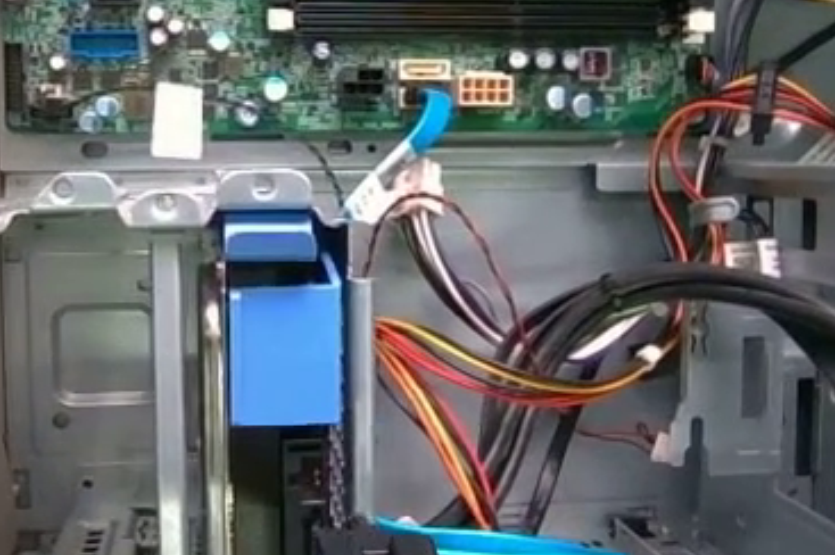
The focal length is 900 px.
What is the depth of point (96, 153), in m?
0.305
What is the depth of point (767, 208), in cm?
29.3
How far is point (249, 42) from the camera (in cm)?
30.2
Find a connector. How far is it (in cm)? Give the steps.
Position in the image: (478, 87)
Edge pixels: (456, 89), (513, 89)
Span in pixels = 513 - 456 = 57 px
True span ≈ 2.0 cm
Depth = focal length × true span / span in pixels = 900 × 2.0 / 57 = 31.6 cm
